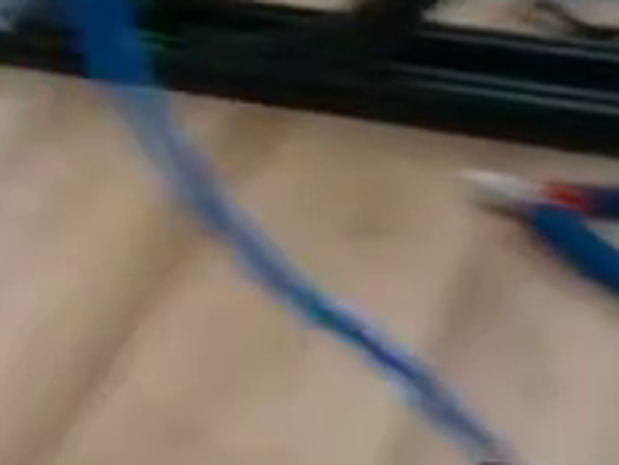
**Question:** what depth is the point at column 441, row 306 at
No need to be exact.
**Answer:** 353 mm

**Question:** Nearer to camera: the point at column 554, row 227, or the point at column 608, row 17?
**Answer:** the point at column 554, row 227

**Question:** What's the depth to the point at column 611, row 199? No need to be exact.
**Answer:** 399 mm

